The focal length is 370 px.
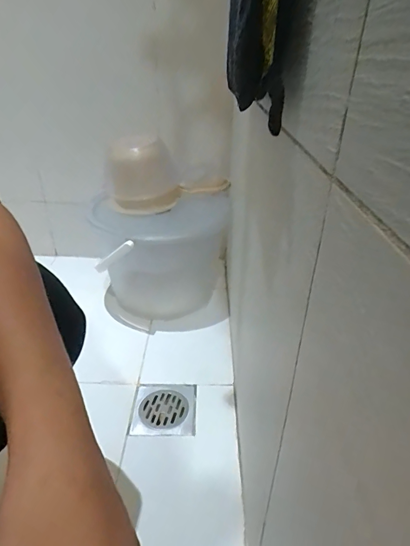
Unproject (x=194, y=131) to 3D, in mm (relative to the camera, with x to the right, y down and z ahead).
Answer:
(-23, -306, 802)

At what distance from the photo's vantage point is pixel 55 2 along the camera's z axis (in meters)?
0.954

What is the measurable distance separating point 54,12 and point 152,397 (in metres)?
0.988

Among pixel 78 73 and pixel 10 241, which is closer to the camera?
pixel 10 241

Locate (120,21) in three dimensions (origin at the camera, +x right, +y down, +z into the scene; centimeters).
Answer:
(-19.7, -58.5, 86.3)

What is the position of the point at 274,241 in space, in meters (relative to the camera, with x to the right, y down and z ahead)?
(0.056, -0.025, 0.300)

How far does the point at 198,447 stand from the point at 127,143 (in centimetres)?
58.5

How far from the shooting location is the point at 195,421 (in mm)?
596

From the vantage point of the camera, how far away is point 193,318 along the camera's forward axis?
78.8 centimetres

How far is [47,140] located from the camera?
0.957 m

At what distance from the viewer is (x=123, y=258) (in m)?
0.788

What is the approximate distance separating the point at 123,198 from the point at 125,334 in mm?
283

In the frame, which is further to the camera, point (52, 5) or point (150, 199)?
point (52, 5)

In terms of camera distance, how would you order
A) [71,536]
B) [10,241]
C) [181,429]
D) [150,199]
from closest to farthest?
[71,536]
[10,241]
[181,429]
[150,199]

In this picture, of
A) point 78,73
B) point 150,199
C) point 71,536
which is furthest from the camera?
point 78,73

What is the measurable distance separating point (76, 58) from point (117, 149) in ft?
1.268

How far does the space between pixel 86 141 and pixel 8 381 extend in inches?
29.80

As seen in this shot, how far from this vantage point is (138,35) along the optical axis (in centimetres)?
82.9

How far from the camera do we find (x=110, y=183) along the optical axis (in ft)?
2.549

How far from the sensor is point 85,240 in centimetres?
85.6

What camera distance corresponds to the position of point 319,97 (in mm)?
184

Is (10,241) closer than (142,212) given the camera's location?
Yes

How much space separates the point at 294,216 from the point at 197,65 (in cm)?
63.3
